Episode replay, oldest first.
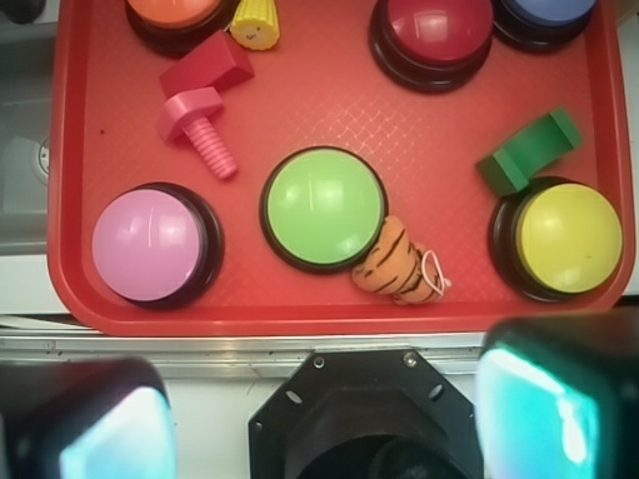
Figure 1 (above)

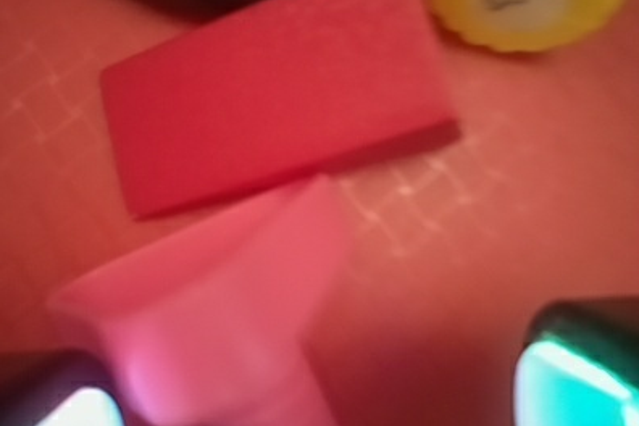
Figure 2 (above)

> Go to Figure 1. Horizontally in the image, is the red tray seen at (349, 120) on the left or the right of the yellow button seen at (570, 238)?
left
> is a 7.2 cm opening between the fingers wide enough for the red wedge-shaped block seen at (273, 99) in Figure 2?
Yes.
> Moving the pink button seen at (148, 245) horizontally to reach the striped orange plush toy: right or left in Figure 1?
right
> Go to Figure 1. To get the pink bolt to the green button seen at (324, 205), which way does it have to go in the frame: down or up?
down
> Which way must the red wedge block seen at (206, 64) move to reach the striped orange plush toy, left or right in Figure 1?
right
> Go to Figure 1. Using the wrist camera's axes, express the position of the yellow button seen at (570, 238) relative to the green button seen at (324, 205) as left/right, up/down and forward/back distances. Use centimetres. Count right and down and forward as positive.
(15.9, 2.0, 0.2)
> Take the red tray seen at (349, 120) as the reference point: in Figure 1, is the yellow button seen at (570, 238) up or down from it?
down
